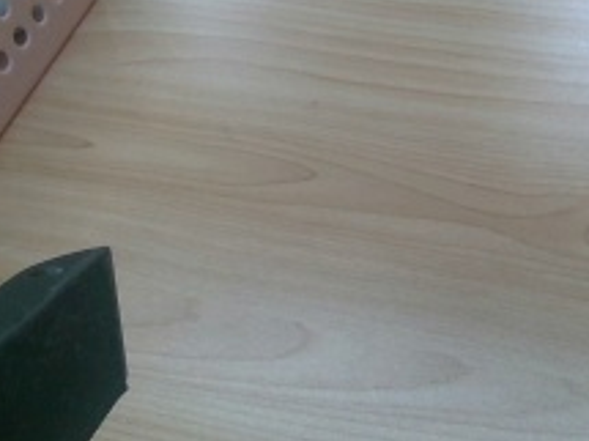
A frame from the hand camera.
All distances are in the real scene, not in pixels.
Distance between the point at [423, 261] and the point at [442, 428] please
about 5.6 centimeters
What's the camera's distance to the point at [165, 291]?
about 21.4 centimeters
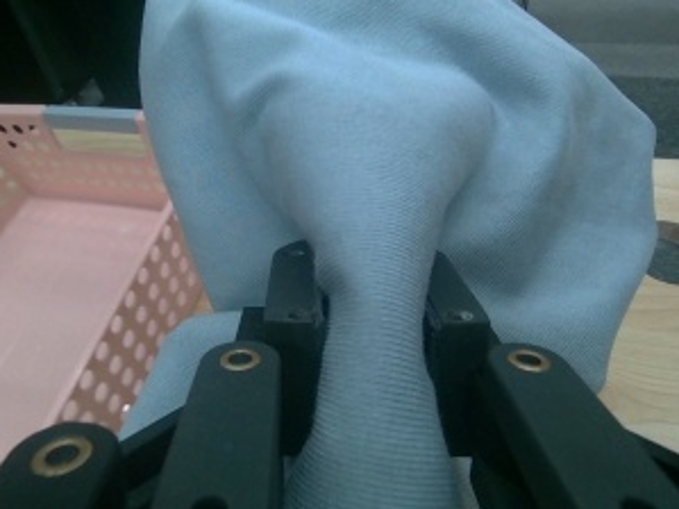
Distance between the point at [55, 5] and the point at [137, 251] please
about 108.9 centimeters
What's the camera's distance to the point at [621, 148]?
about 14.5 centimeters
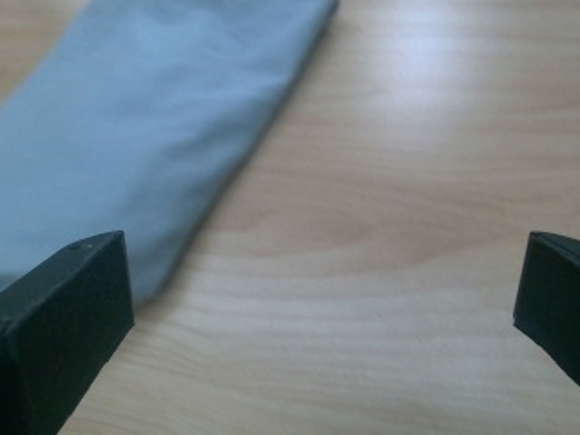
Distance between the point at [443, 403] and the point at [423, 67] please
about 19.5 centimeters
What's the camera's distance to the point at [448, 310]?
about 16.6 centimeters
